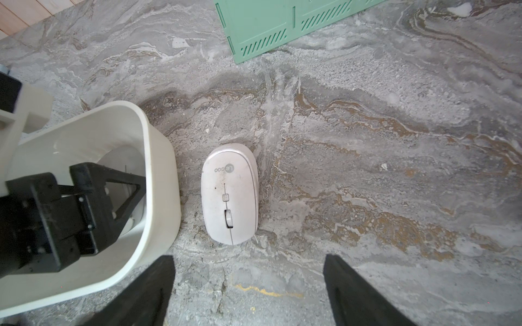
Relative to my gripper, is the white mouse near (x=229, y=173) on the left or the right? Answer: left
From the tips of the fingers, how far forward along the approach axis is the white mouse? Report lengths in millimeters. Leave out the unit. Answer: 95
